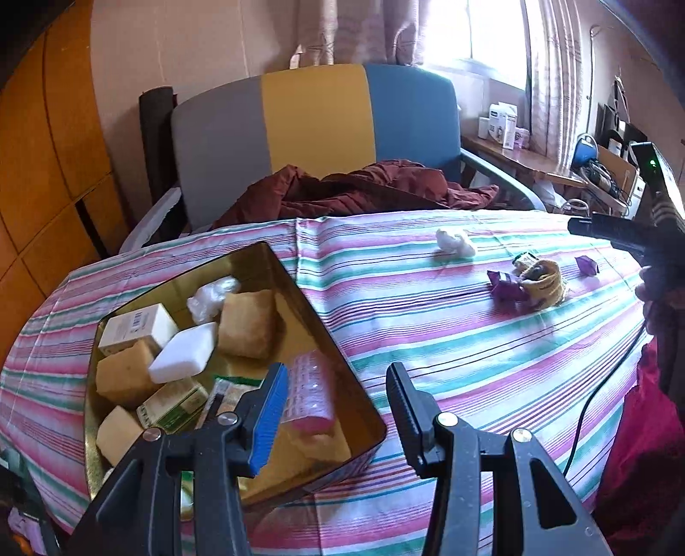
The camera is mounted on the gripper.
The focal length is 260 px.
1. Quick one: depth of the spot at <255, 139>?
0.775 metres
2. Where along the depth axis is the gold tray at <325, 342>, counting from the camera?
0.222 metres
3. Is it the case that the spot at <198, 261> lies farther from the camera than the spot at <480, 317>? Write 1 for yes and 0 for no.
1
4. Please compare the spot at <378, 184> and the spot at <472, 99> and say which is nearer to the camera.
The spot at <378, 184>
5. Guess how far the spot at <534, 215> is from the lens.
0.478 metres
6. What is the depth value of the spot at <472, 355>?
0.249 metres
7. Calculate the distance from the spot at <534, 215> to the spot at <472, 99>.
0.998 metres
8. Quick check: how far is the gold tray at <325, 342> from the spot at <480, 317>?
0.196 metres
